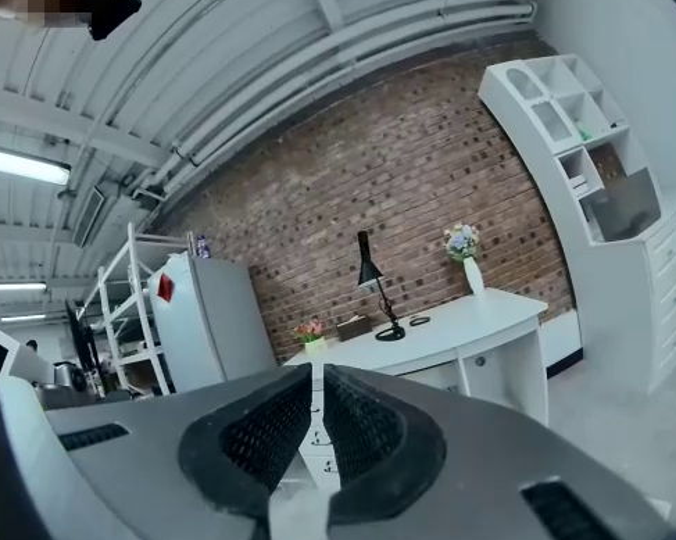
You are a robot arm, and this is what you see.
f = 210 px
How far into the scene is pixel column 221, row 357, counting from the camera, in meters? 0.98
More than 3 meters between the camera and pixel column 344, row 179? no
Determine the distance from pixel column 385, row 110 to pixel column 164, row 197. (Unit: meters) 2.13
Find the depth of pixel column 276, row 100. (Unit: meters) 1.23
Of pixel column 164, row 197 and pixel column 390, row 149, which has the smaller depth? pixel column 390, row 149
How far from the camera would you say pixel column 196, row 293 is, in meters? 0.97
